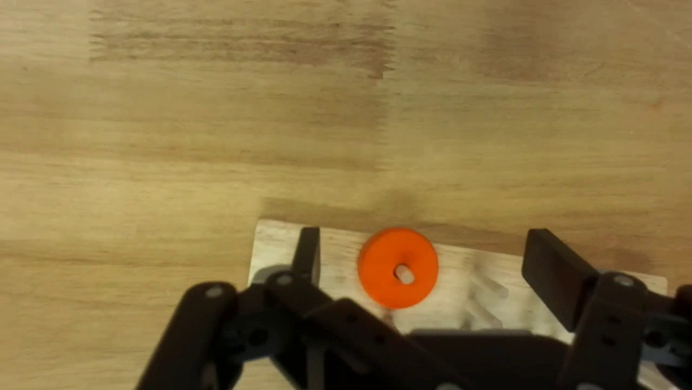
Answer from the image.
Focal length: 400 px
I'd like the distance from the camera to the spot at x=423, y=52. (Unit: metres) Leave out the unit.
0.19

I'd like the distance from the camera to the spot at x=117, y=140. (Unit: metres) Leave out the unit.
0.18

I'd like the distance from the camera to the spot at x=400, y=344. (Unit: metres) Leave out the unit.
0.08

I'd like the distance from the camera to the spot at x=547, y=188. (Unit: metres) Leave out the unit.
0.21

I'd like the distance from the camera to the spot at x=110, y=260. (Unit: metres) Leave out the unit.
0.18

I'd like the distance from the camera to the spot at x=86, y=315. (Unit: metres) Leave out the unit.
0.18

